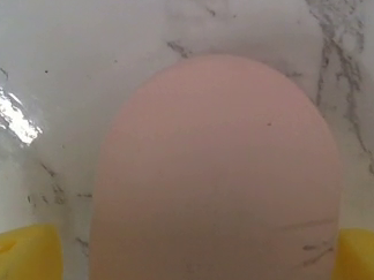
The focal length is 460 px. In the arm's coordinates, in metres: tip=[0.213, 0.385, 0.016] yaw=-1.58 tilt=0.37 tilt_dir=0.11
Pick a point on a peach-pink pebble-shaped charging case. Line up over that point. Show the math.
Peach-pink pebble-shaped charging case: pixel (216, 197)
Going straight down, the gripper lands at: (195, 246)
Error right in the image ~ 0.005 m
Error up in the image ~ 0.017 m
Image right, in the arm's axes = (cos(yaw), sin(yaw)) = (cos(-1.58), sin(-1.58)) = (-0.009, -1.000)
Image up, in the arm's axes = (-sin(yaw), cos(yaw)) = (1.000, -0.009)
Move = error right * image right + error up * image up = 0.005 * (-0.009, -1.000) + 0.017 * (1.000, -0.009) = (0.017, -0.005) m
Target = tip + move = (0.213, 0.385) + (0.017, -0.005) = (0.230, 0.380) m
Length of the move = sqrt(0.017**2 + (-0.005)**2) = 0.018 m
Lined up before moving (within 0.02 m)? 0.018 < 0.02, so yes
